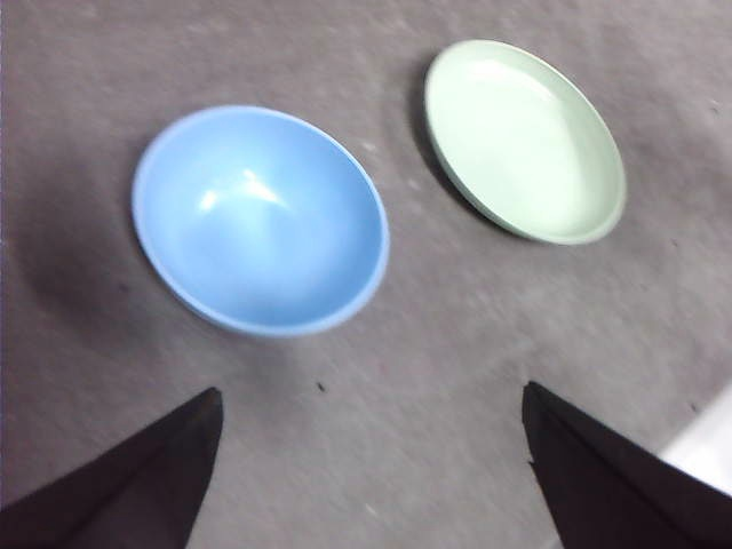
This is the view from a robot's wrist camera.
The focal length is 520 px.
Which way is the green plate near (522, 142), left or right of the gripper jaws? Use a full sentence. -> To bring the tool in line with the green plate near (522, 142), nudge it right.
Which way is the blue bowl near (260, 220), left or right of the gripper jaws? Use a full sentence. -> To bring the tool in line with the blue bowl near (260, 220), nudge it left.
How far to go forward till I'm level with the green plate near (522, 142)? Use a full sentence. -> The green plate near (522, 142) lies ahead of the gripper tips, along the gripper axis, by 38.0 cm.
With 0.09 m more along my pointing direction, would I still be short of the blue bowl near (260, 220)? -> yes
